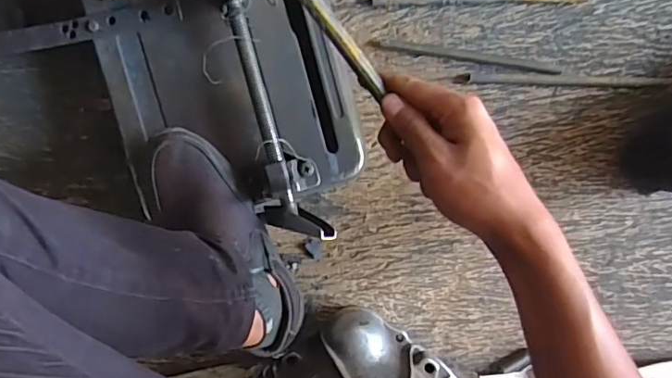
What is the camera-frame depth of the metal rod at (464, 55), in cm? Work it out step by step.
Edges: (366, 43), (562, 70)
Physical size across the line of sight ≈ 23.9 cm
Size in pixels = √((562 - 366)² + (70 - 43)²) = 198 px
Focal length ≈ 520 px
Depth = focal length · physical size / size in pixels = 520 · 23.9 / 198 = 62.8 cm
